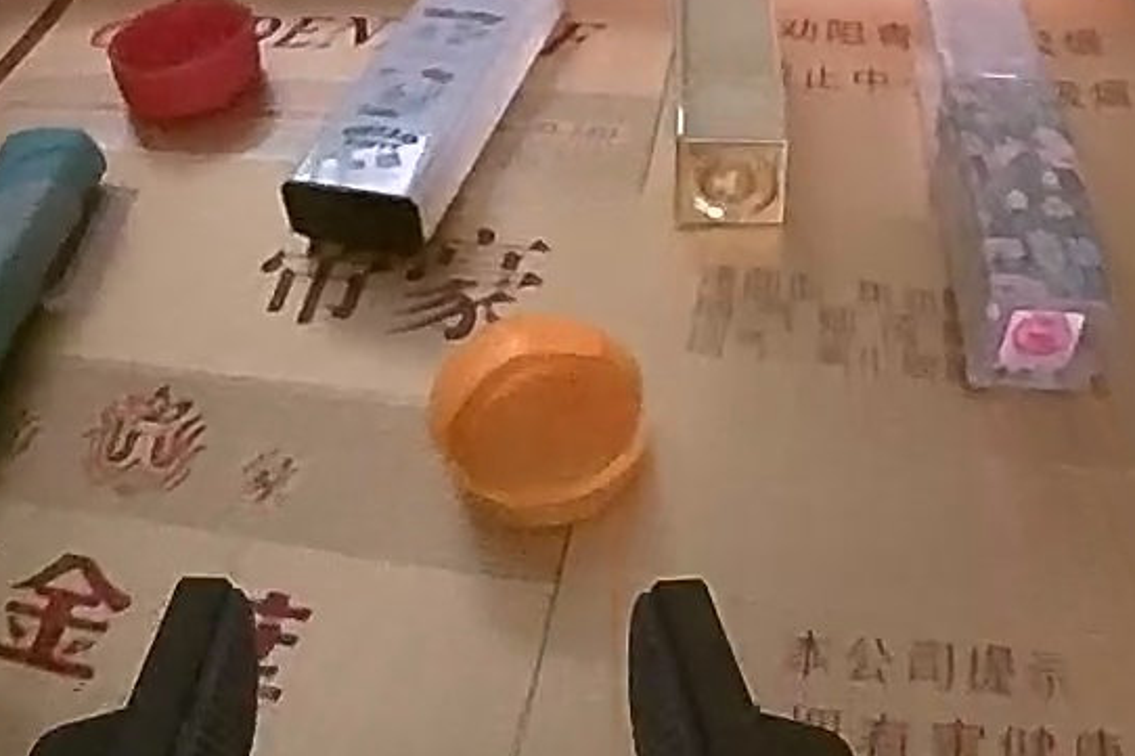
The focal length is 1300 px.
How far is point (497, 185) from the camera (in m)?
0.225
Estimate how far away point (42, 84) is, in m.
0.269
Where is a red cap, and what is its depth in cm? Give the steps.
Location: (185, 57)
Edge pixels: (114, 76), (256, 40)
Apparent size = sqrt((256 - 114)^2 + (76 - 40)^2) = 146 px
Actual size: about 2.9 cm
Distance from the camera = focal length * actual size / apparent size = 1300 * 2.9 / 146 = 25.8 cm
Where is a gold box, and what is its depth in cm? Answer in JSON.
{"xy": [733, 116], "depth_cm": 20.2}
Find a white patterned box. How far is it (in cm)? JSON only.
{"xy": [426, 126], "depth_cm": 21.7}
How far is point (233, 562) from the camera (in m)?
0.186
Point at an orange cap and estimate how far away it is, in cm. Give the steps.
Location: (541, 419)
Edge pixels: (531, 314), (543, 532)
Apparent size = sqrt((543 - 531)^2 + (532 - 314)^2) = 218 px
Actual size: about 3.1 cm
Distance from the camera = focal length * actual size / apparent size = 1300 * 3.1 / 218 = 18.5 cm
